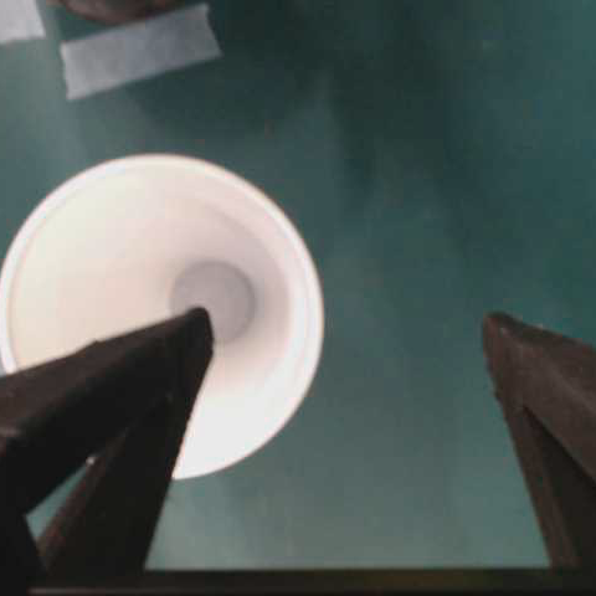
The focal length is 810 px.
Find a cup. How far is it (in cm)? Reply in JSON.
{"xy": [153, 299], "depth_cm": 26.8}
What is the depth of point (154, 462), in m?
0.135
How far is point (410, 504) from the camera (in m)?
0.282
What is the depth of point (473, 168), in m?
0.277
